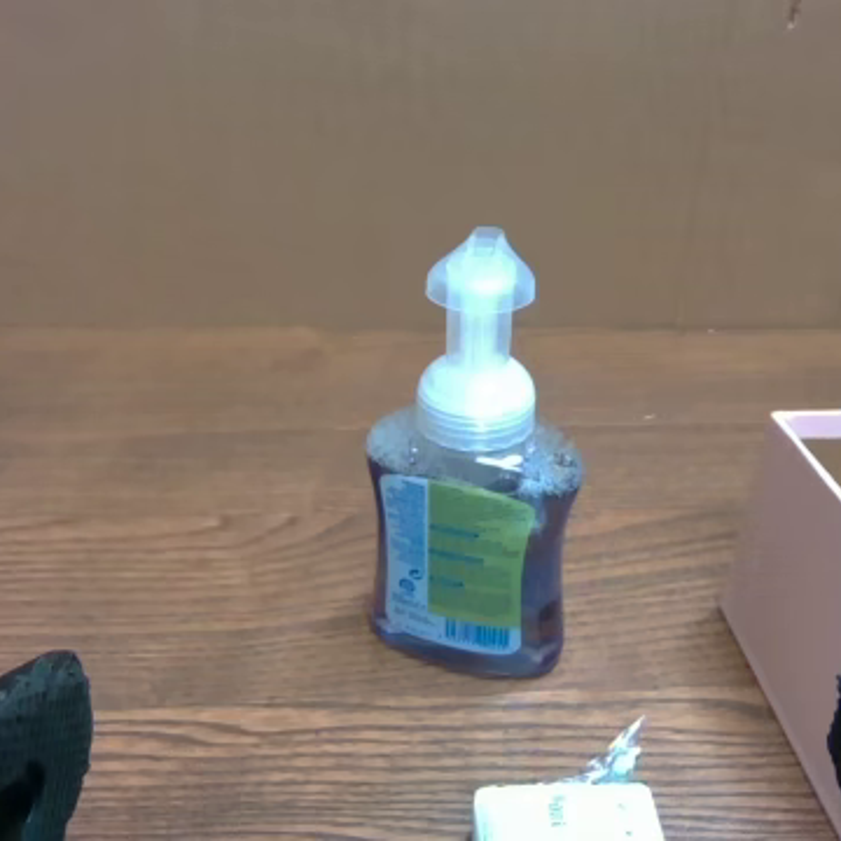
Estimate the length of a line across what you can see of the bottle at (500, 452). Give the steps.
Real size ≈ 7.5 cm
Endpoints: (367, 452), (575, 452)
Size in pixels = 575 − 367 = 208 px
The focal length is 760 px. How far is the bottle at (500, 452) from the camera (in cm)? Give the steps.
Depth = focal length × real size / size in pixels = 760 × 7.5 / 208 = 27.4 cm
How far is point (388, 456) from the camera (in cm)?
27.3
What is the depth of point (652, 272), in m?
0.605
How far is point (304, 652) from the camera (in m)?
0.319
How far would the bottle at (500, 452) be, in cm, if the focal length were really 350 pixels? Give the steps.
Depth = focal length × real size / size in pixels = 350 × 7.5 / 208 = 12.6 cm
